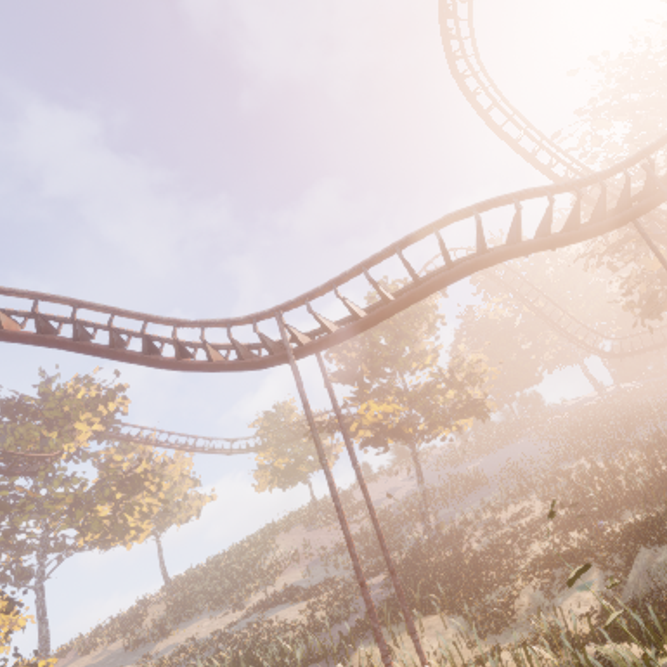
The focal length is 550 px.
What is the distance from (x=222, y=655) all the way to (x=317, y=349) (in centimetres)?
1879

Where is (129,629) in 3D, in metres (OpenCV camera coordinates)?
(-14.27, 21.04, 44.01)

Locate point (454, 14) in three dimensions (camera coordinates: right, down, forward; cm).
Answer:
(483, -1256, 2034)

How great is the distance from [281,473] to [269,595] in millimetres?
16968

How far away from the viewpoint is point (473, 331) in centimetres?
7772

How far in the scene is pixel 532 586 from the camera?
60.2 feet

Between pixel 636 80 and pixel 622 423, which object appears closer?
pixel 636 80

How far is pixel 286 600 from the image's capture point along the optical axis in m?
36.6

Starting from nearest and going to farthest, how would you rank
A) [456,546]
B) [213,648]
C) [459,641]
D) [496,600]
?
[459,641], [496,600], [456,546], [213,648]

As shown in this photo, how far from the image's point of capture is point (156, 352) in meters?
16.6

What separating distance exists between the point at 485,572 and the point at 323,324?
50.8 feet

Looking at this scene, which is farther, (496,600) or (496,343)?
(496,343)

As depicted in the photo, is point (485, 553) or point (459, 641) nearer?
point (459, 641)

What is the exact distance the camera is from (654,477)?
23.9 metres

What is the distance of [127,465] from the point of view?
4568cm

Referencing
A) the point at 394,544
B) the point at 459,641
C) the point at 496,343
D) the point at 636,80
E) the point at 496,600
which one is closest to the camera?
the point at 459,641

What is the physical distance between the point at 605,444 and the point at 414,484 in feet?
74.2

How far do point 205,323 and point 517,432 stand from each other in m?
55.3

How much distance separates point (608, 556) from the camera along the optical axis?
17798mm

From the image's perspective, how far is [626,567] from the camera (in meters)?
16.4

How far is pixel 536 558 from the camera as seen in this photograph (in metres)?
23.1

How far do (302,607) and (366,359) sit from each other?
14378 mm

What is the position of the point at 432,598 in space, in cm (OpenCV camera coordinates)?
(391, 994, 2174)
